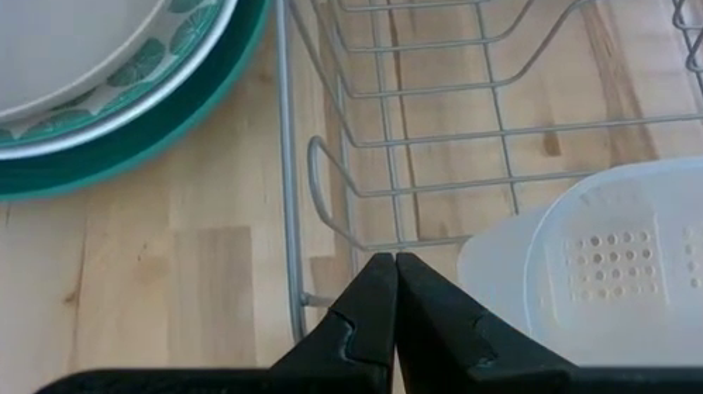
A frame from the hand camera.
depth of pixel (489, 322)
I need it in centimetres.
7.0 cm
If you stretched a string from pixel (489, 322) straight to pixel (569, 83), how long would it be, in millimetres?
238 mm
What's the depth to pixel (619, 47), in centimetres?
27.0 cm
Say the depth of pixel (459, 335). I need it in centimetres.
6.6 cm
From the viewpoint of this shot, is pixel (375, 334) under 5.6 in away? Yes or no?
yes
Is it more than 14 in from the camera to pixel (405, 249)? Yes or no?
no
